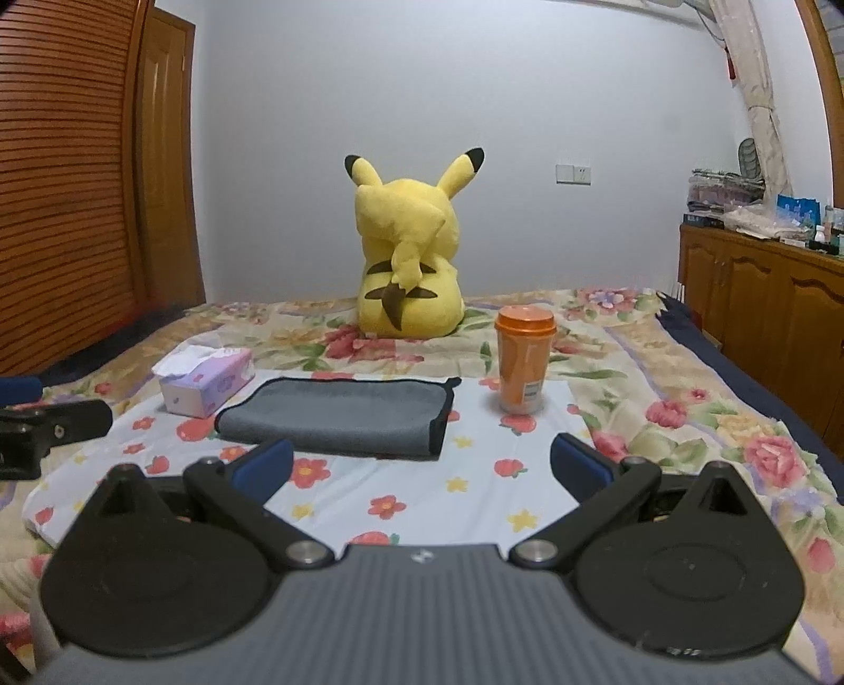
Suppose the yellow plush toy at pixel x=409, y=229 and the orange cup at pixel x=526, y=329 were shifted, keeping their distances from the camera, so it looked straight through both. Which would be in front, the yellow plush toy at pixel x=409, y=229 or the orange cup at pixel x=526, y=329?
the orange cup
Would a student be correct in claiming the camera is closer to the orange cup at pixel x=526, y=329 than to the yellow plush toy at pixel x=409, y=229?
yes
